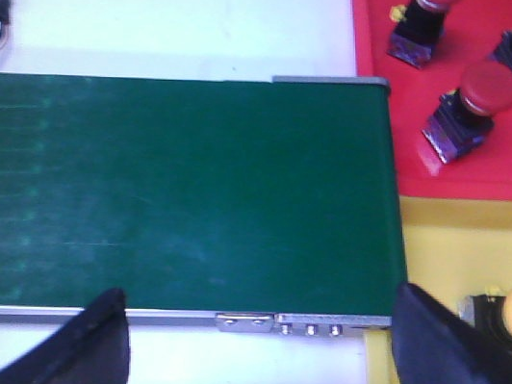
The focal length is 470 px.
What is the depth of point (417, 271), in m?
0.340
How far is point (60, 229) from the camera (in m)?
0.271
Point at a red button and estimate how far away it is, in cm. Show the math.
Pixel: (489, 86)
Edges: (478, 62), (500, 110)
Apparent size = √((500 − 478)² + (110 − 62)²) = 53 px
Physical size ≈ 3.6 cm
Depth = focal length × physical size ÷ apparent size = 470 × 3.6 ÷ 53 = 31.9 cm
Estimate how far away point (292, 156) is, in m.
0.295
